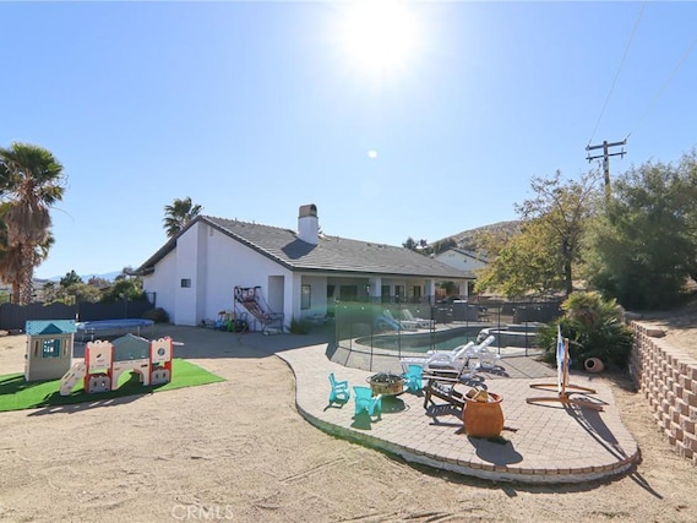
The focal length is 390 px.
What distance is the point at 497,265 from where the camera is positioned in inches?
1027

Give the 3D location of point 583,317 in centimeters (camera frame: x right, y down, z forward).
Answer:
(616, 148, 1005)

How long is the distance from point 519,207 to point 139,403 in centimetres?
2541

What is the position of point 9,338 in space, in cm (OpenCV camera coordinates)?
(-1368, 313, 1653)

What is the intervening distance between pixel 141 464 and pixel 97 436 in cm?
149

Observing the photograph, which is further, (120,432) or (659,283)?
(659,283)

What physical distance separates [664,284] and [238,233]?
16.9 m

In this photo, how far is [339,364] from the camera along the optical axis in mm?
10533

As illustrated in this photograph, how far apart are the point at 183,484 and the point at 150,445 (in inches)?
56.5

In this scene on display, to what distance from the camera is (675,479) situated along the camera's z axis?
13.5 feet

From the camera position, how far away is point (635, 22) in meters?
9.80

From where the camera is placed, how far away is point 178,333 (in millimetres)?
16932

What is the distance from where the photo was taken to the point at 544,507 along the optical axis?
11.9 feet

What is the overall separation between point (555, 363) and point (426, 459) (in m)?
6.74

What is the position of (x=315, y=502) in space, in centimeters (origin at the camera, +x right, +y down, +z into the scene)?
(-31, 233, 382)

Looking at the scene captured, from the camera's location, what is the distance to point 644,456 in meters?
4.74

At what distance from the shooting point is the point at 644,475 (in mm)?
4243

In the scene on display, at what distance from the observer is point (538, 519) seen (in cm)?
344

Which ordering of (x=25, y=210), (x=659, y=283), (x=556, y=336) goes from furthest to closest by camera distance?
(x=25, y=210) → (x=659, y=283) → (x=556, y=336)

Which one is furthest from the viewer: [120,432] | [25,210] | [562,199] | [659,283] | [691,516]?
[562,199]

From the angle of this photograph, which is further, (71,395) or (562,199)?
(562,199)

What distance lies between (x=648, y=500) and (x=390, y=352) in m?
8.63

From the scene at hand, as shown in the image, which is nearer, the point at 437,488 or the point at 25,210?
the point at 437,488
